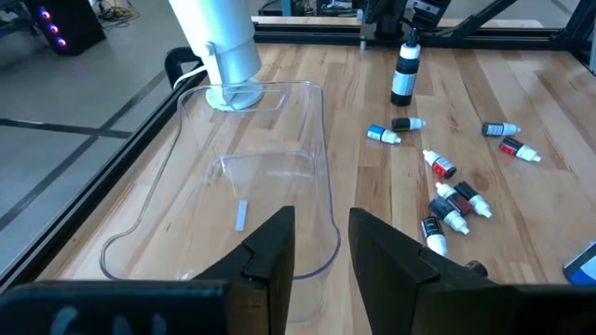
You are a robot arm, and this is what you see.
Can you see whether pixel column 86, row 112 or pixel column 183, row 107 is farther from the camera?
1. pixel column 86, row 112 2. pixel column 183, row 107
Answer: 1
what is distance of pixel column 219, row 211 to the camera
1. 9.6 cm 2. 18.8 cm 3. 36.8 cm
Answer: 3
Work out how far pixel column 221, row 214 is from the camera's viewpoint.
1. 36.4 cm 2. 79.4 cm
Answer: 1
